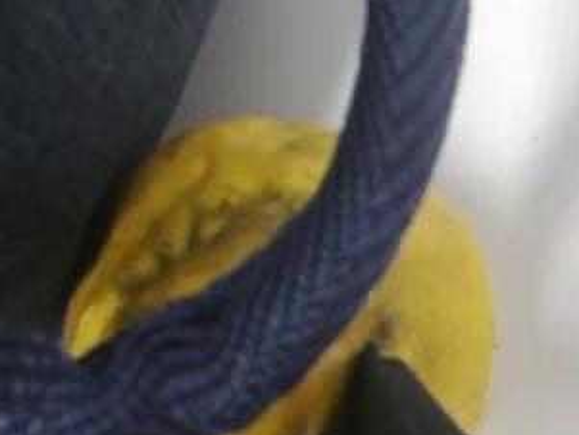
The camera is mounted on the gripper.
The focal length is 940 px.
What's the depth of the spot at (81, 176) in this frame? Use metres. 0.13 m.
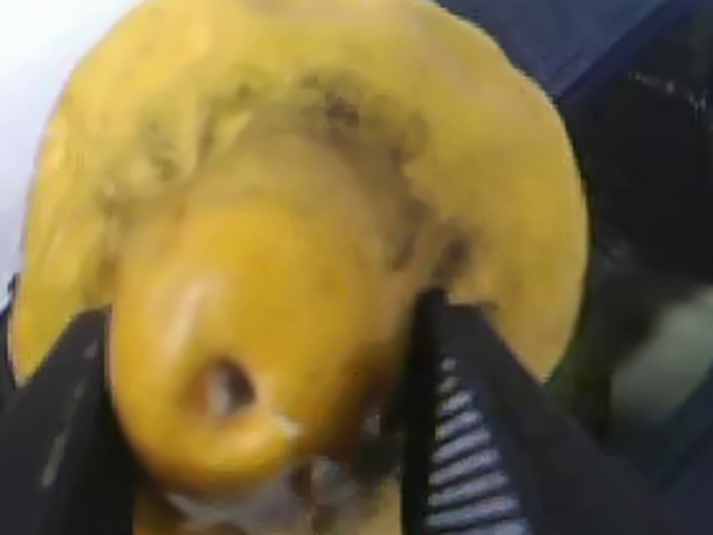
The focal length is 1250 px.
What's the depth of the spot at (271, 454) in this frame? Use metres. 0.10 m.
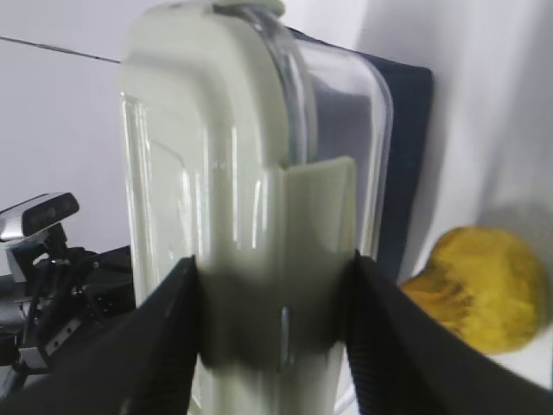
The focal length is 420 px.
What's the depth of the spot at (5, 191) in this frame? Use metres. 0.75 m.
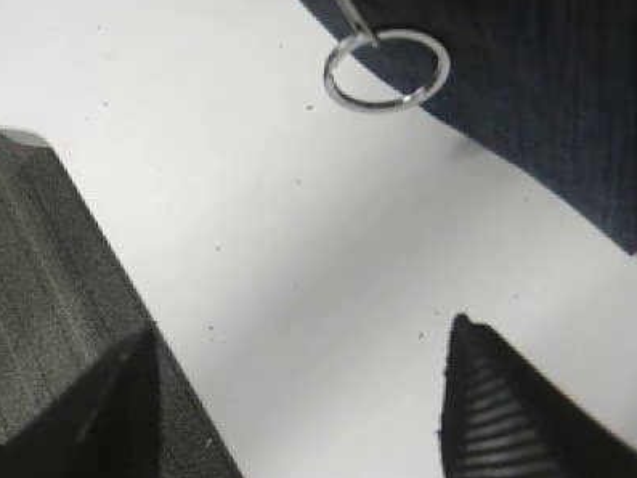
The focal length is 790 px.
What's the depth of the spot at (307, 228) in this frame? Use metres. 0.26 m.
